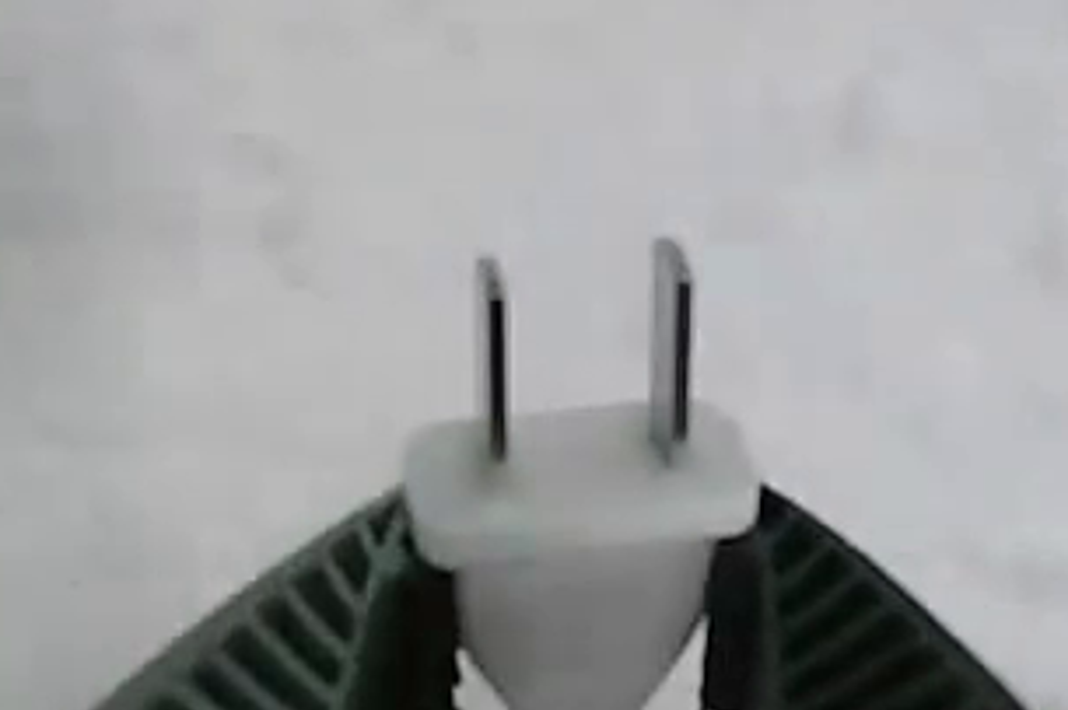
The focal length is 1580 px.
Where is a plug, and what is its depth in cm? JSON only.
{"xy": [572, 522], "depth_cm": 11.6}
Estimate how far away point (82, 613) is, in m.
0.251
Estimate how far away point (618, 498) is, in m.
0.118
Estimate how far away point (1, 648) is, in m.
0.254
